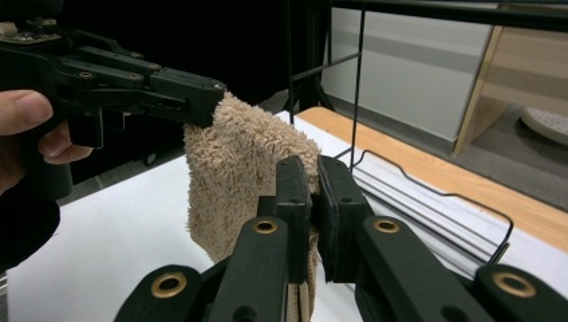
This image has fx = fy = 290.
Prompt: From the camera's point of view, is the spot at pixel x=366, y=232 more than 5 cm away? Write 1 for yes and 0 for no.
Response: 1

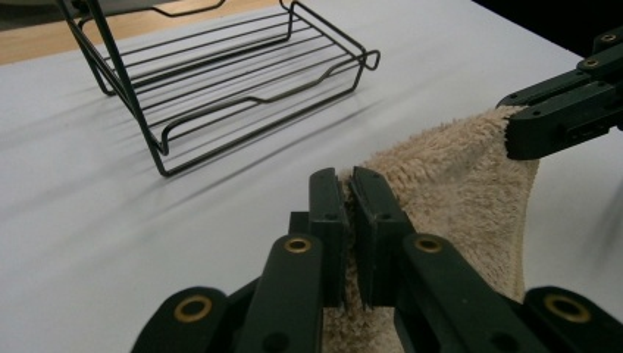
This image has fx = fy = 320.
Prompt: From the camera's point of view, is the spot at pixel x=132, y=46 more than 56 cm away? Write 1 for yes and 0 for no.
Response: 0

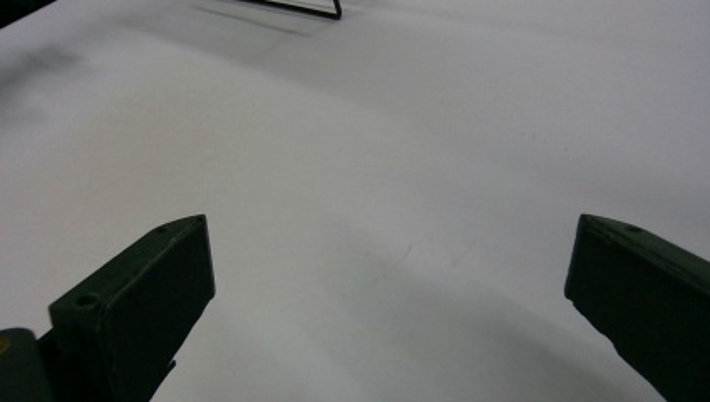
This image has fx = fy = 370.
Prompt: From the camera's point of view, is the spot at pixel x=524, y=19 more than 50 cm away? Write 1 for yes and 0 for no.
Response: 0

